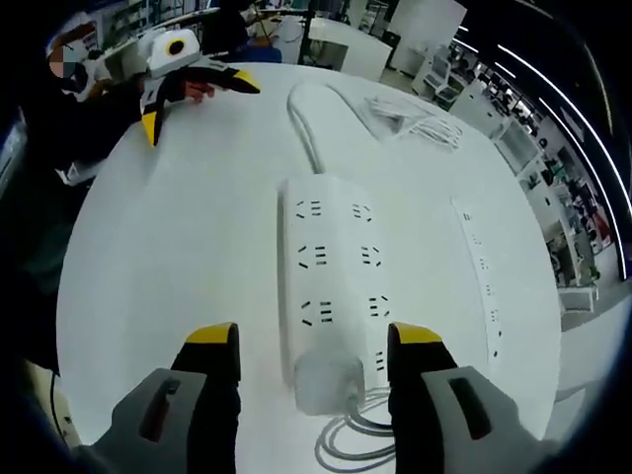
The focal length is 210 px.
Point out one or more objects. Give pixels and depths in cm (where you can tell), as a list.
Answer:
- white power strip (331, 262): 17.0 cm
- round white desk (177, 237): 17.7 cm
- white charger (326, 383)

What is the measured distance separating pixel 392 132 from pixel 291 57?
1639mm

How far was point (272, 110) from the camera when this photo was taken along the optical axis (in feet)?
0.98

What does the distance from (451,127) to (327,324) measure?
1.542ft

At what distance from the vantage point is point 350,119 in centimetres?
32.7

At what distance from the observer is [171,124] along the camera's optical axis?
0.24m

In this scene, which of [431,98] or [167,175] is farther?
[431,98]

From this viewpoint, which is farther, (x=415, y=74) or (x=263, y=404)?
(x=415, y=74)

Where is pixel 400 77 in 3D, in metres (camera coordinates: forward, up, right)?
(2.721, 2.846, 1.533)

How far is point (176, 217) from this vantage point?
0.18m

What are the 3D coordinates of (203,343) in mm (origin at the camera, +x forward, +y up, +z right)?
(78, -50, -52)

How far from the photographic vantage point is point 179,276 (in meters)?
0.16

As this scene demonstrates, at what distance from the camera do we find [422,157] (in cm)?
32.6

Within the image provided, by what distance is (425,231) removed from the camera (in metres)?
0.25

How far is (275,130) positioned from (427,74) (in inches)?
133.11

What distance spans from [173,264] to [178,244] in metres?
0.02

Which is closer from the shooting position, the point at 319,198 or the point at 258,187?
the point at 319,198

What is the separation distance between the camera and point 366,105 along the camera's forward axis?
0.37 metres
